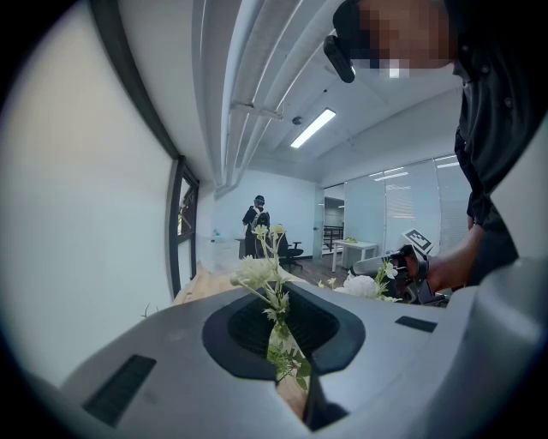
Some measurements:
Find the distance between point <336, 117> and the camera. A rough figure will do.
Approximately 204 cm.
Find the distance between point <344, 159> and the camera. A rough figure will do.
Approximately 299 cm.
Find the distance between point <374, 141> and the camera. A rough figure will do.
Approximately 215 cm.
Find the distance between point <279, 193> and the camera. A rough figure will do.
Approximately 341 cm.
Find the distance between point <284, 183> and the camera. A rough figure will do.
Approximately 348 cm.
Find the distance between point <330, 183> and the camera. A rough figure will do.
Approximately 358 cm.
